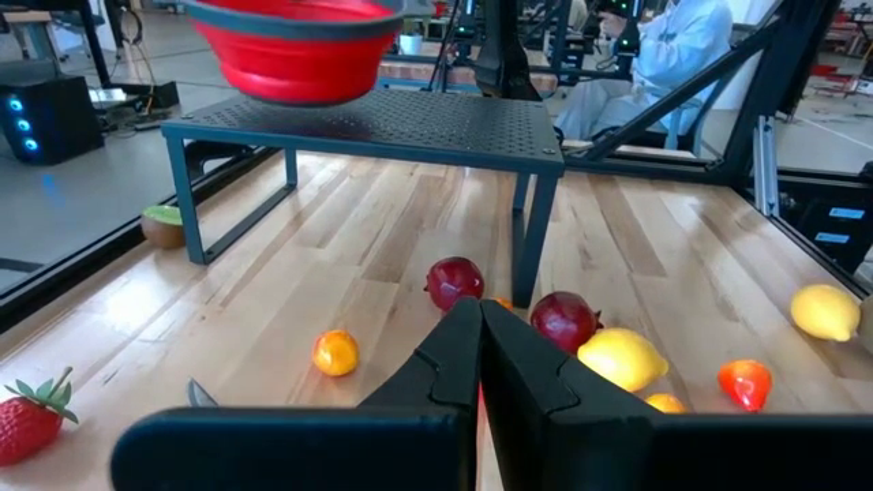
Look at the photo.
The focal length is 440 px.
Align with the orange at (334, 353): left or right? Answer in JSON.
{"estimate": "left"}
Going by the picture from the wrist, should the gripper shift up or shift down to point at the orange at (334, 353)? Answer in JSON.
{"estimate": "down"}
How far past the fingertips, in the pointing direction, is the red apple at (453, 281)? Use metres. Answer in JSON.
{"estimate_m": 0.237}
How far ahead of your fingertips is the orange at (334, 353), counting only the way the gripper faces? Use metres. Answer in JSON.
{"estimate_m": 0.165}
